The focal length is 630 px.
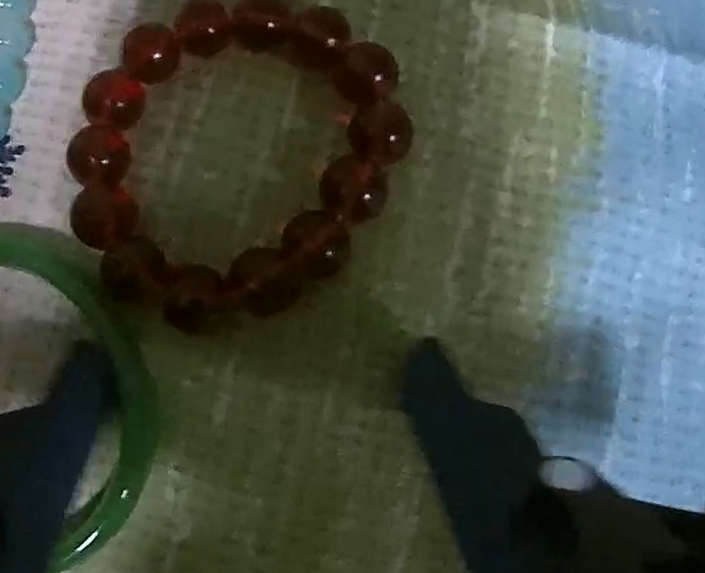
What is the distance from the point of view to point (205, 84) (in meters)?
0.126

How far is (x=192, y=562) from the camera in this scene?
0.373 feet

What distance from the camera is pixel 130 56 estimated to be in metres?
0.121

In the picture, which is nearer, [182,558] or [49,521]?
[49,521]

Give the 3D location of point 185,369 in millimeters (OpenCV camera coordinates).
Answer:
(-32, 17, 119)

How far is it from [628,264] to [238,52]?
0.098 metres

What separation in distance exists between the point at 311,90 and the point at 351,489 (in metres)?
0.082

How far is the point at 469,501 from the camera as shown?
0.089m

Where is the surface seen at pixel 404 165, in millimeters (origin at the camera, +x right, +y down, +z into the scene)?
(11, -25, 128)

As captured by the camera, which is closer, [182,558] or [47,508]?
[47,508]

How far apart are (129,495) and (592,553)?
0.086 m

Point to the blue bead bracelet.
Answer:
(1,73)

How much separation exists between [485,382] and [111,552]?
3.23 inches

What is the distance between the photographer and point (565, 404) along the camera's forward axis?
123 millimetres

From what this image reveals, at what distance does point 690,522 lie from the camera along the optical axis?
0.079m

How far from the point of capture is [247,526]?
0.379 feet

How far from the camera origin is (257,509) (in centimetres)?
11.6
